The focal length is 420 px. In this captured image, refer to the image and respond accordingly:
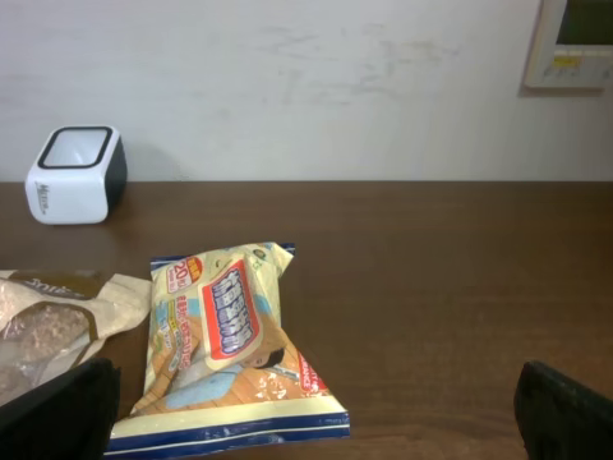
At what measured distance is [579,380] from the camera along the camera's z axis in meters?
0.304

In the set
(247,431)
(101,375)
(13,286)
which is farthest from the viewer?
(13,286)

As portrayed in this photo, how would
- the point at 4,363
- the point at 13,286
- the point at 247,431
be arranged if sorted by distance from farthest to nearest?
the point at 13,286 → the point at 4,363 → the point at 247,431

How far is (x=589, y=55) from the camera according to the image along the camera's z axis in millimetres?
561

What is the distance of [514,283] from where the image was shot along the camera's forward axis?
0.410 metres

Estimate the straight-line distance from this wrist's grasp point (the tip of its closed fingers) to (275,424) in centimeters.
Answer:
15.1

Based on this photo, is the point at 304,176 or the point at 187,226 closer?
the point at 187,226

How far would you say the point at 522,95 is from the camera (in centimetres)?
58.6

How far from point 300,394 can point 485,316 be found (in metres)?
0.212

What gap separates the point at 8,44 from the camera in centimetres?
53.3

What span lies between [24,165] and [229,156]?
300mm

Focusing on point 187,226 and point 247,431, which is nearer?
point 247,431

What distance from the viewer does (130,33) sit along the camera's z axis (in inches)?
20.89

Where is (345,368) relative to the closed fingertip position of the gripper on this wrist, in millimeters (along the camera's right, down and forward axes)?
(28, 71, 220)

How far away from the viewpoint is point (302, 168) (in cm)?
62.7

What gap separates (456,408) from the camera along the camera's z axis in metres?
0.284

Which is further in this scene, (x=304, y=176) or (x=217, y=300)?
(x=304, y=176)

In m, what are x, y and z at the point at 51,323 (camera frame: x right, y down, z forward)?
(-0.187, 0.069, 0.306)

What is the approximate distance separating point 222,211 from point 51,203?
0.198 meters

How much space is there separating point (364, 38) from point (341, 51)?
0.111ft

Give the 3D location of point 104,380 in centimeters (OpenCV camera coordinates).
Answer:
(-4.4, 3.2, 9.0)

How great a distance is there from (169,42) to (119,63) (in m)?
0.073

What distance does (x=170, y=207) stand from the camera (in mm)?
551

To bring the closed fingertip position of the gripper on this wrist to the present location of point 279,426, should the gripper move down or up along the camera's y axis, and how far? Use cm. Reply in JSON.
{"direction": "down", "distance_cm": 7.3}

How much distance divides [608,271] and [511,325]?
163 millimetres

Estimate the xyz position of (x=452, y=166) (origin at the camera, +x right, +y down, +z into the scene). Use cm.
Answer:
(22.7, -9.8, 63.5)

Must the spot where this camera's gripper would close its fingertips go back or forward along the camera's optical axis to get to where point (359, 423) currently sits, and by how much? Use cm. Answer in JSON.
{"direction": "forward", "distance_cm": 18.0}
